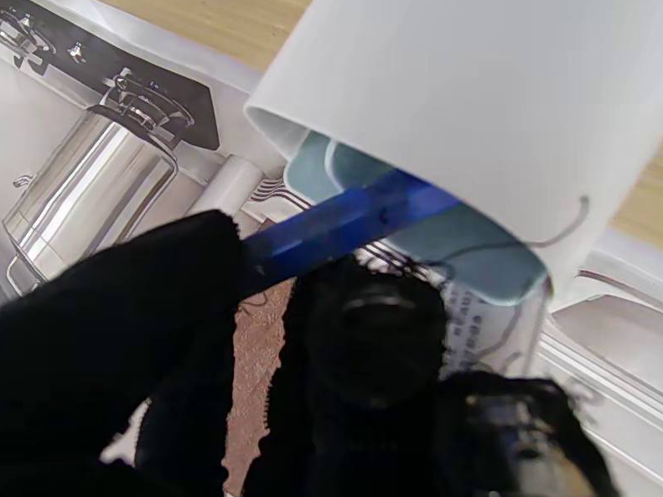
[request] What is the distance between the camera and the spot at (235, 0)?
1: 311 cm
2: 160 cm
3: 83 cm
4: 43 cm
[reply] 4
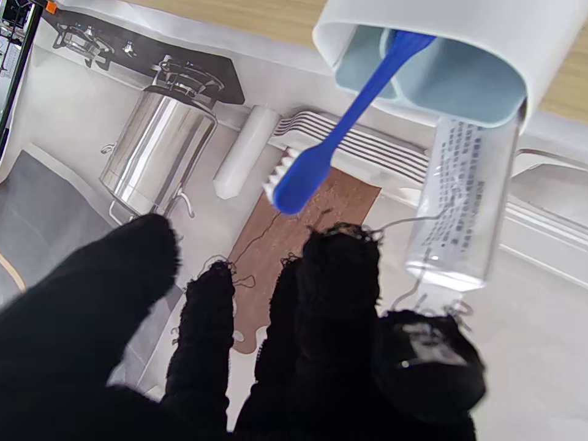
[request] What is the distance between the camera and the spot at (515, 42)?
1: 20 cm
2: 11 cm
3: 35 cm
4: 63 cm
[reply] 2
